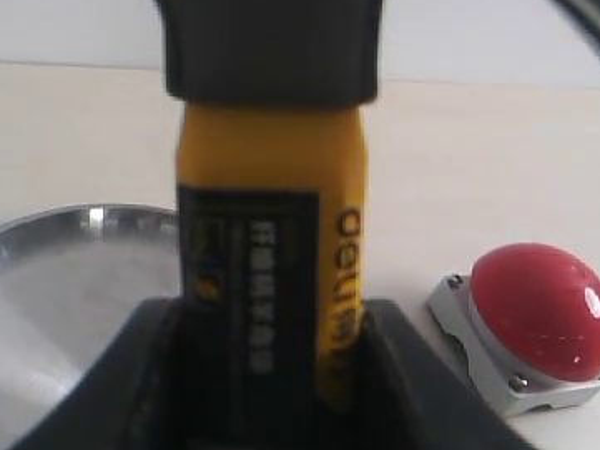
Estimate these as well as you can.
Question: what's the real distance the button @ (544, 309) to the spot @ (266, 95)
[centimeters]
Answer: 42.6

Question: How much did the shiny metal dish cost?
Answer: Can't tell from the photo.

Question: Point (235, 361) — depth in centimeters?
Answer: 9.8

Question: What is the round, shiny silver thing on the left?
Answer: A metal plate or bowl.

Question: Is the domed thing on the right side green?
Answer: No, it is red.

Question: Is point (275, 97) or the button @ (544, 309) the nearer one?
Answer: point (275, 97)

